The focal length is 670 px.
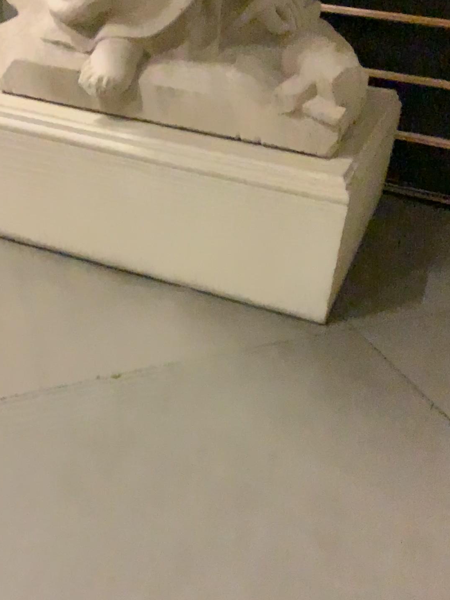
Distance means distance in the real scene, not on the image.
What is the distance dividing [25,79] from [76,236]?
22.7 inches

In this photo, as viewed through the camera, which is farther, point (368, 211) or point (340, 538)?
point (368, 211)

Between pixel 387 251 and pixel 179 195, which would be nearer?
pixel 179 195

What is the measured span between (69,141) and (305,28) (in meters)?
0.86

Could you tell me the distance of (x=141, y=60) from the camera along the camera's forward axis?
2.14 meters

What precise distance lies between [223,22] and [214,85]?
23 cm

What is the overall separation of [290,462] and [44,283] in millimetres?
1074

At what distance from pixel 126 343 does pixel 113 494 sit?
22.7 inches

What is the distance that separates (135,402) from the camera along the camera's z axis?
1763 mm

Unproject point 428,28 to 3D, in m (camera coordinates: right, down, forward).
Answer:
(0.91, -1.22, 2.98)

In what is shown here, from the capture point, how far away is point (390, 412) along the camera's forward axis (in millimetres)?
1833

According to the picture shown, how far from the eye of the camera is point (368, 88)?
2.66m

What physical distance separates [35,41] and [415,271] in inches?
64.2

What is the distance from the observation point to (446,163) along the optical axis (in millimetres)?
3174

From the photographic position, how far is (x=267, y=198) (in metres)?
2.05

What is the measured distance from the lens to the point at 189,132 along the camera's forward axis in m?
2.15

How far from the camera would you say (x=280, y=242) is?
209 cm

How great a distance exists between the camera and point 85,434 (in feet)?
5.39

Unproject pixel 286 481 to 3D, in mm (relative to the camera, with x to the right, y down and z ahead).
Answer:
(143, 423, 1583)

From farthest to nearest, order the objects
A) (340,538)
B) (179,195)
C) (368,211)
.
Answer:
(368,211) > (179,195) > (340,538)

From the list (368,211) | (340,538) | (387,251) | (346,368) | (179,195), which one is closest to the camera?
(340,538)

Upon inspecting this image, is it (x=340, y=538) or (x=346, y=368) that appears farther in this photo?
(x=346, y=368)

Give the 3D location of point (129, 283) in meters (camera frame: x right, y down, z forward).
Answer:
(-0.33, -0.06, 2.30)
